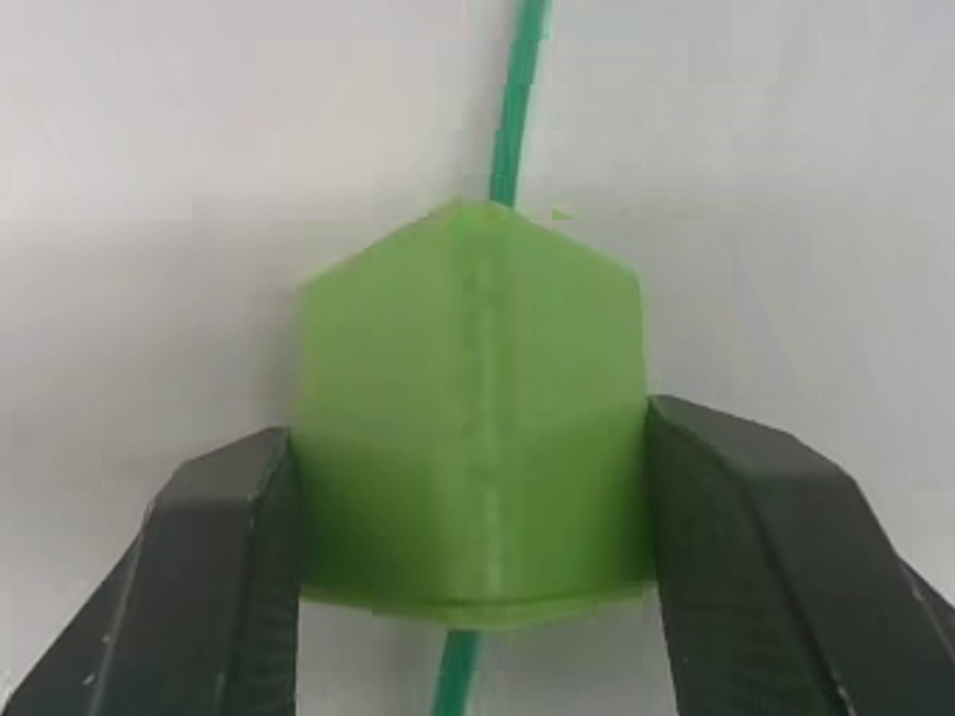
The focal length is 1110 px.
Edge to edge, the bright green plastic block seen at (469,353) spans 0.03 metres.
